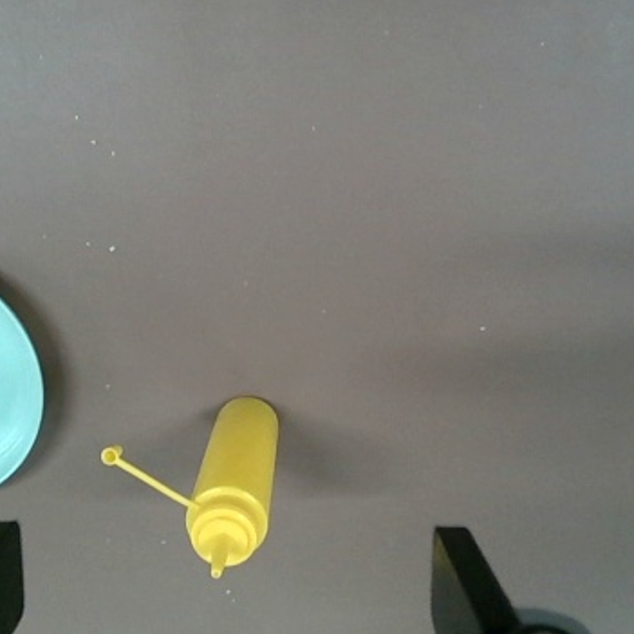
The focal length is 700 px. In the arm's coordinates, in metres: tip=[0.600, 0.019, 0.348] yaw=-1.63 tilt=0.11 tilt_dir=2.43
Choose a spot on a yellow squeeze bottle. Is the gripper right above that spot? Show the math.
Yellow squeeze bottle: at (230, 501)
Where the gripper would land: (293, 270)
Offset right in the picture ≈ -0.031 m
Offset up in the picture ≈ -0.108 m
Picture right, in the arm's axes = (cos(yaw), sin(yaw)) = (cos(-1.63), sin(-1.63)) = (-0.059, -0.998)
Picture up, in the arm's axes = (-sin(yaw), cos(yaw)) = (0.998, -0.059)
Move = offset right × picture right + offset up × picture up = -0.031 × (-0.059, -0.998) + (-0.108) × (0.998, -0.059) = (-0.106, 0.037) m
Goal = tip + move = (0.600, 0.019) + (-0.106, 0.037) = (0.494, 0.056) m
Length of the move = √((-0.106)² + 0.037²) = 0.112 m
Lined up (within 0.02 m)? 0.112 ≥ 0.02, so no
